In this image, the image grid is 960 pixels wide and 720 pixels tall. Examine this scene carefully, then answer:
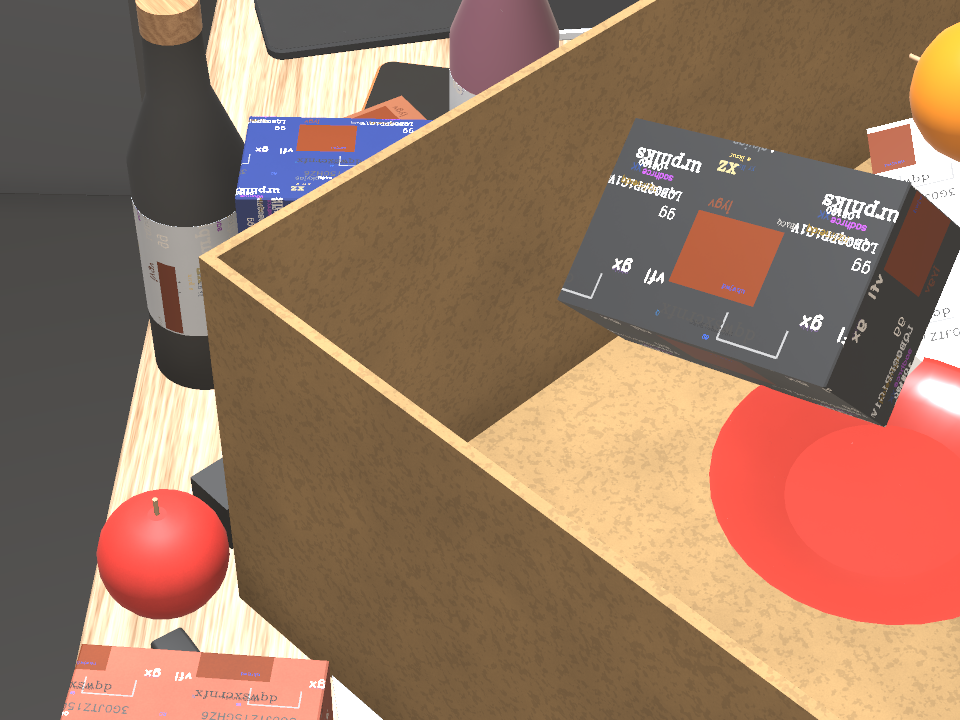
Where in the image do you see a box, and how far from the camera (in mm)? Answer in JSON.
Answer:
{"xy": [765, 266], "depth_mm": 847}

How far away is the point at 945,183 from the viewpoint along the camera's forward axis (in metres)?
1.03

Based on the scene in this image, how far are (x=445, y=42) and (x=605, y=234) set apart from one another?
0.42 metres

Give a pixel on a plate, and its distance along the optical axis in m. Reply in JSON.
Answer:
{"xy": [848, 500], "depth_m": 0.866}

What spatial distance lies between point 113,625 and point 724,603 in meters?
0.30

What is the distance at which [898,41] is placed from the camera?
3.767 feet

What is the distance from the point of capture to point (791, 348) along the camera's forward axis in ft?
2.71

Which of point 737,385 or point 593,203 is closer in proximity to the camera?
point 593,203

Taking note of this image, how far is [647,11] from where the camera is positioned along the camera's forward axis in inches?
36.87

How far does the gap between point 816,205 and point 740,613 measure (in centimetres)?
21.6

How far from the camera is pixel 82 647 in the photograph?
2.388 ft

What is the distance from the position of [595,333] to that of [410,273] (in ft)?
0.61

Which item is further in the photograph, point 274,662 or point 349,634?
point 349,634

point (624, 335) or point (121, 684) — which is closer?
point (121, 684)

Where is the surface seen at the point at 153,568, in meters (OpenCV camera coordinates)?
(-0.152, 0.097, 0.901)

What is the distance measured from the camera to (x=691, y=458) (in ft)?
3.33

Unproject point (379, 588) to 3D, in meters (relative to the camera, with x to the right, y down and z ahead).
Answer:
(-0.043, 0.098, 0.829)

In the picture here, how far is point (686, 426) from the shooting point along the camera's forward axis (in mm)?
1033

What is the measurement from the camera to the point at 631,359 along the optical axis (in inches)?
42.11
